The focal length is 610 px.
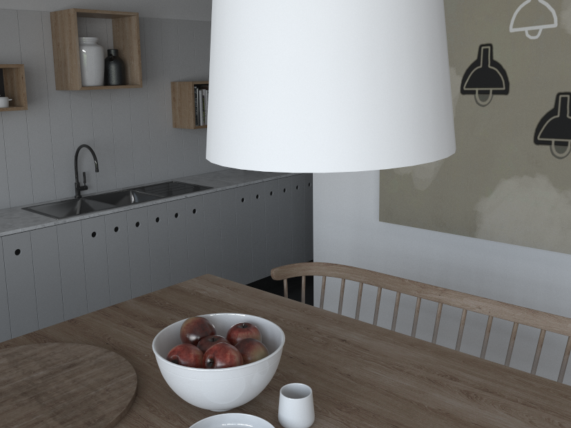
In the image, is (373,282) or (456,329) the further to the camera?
(456,329)

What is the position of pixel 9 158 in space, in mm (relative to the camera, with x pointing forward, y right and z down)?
(3667, -1689, -339)

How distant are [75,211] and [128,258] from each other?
515 mm

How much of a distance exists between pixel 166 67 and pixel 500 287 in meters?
2.86

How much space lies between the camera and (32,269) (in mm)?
3293

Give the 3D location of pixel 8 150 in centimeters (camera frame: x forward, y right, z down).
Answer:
(366, -169, -38)

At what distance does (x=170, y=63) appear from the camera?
176 inches

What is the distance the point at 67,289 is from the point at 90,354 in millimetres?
1885

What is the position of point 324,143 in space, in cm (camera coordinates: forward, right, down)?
(90, 6, -10)

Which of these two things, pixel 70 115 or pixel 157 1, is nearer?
pixel 70 115

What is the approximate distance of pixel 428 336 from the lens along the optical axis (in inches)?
120

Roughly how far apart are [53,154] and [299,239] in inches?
80.4

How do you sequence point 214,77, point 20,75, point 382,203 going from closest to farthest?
point 214,77, point 382,203, point 20,75

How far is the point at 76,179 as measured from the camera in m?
3.96

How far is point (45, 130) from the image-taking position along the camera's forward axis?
3813mm

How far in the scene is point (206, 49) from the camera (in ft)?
15.4

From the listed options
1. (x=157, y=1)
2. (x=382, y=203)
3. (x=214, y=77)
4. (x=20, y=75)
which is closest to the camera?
(x=214, y=77)

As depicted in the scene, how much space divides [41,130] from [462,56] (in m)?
2.60

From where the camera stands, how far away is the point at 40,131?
3.79m

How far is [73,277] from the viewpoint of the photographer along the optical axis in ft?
11.4

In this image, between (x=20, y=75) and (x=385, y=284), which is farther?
(x=20, y=75)

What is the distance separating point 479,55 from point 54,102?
2624 mm

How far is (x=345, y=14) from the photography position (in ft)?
2.86
